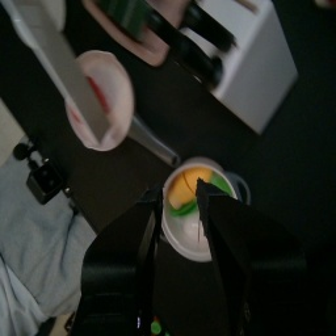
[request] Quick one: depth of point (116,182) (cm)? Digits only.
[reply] 38.6
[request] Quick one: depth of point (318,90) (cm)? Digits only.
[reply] 28.9
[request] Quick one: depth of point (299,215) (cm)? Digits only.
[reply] 32.5
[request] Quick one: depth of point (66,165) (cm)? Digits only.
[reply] 40.3
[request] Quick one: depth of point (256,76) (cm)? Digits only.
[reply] 22.1
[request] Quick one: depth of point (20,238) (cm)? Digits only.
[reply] 54.5
